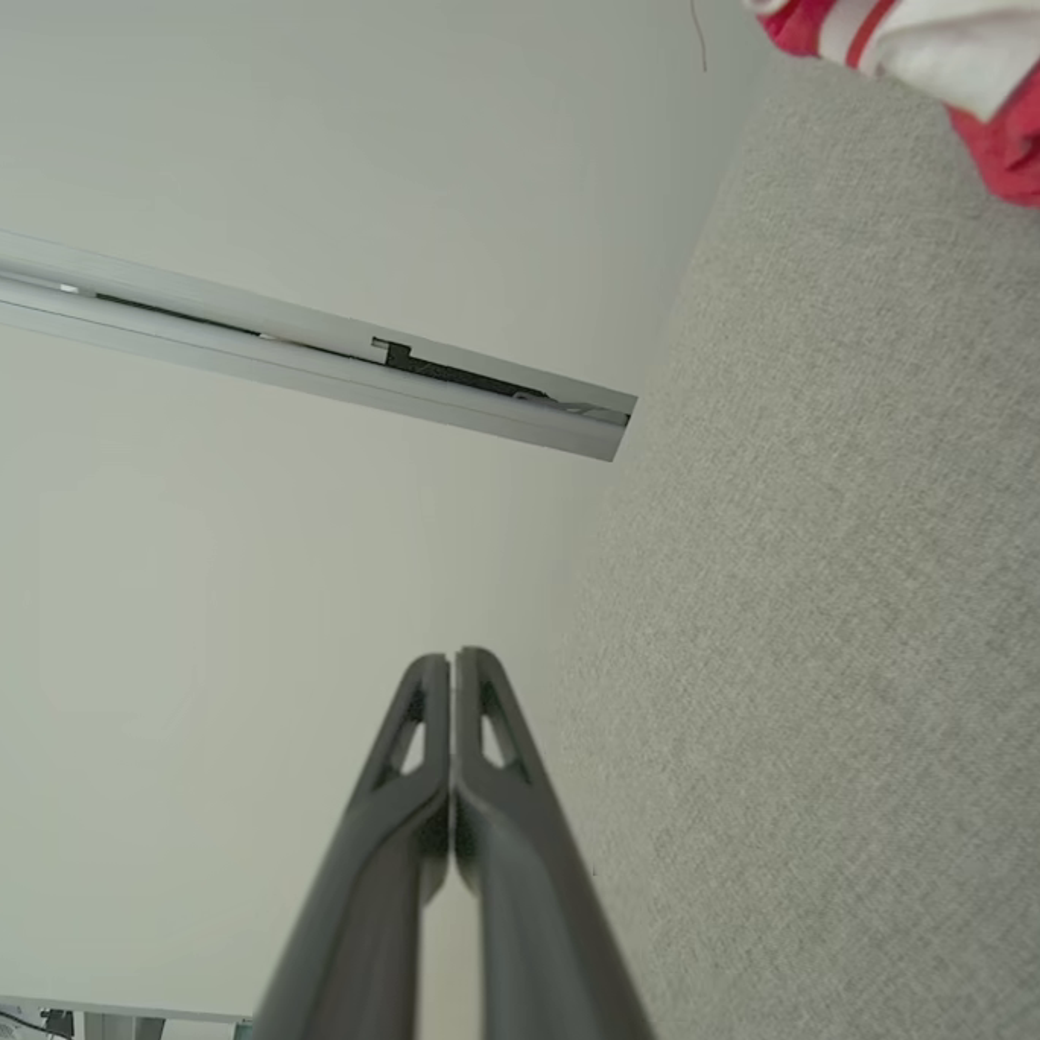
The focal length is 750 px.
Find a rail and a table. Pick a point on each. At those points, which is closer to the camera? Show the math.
Rail: at (82, 303), depth: about 62.8 cm
Table: at (995, 684), depth: about 14.9 cm
Depths: 14.9 < 62.8
Closer to the camera: table
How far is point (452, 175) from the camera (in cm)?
60.2
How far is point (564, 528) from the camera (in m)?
0.741
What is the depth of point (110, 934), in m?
0.943
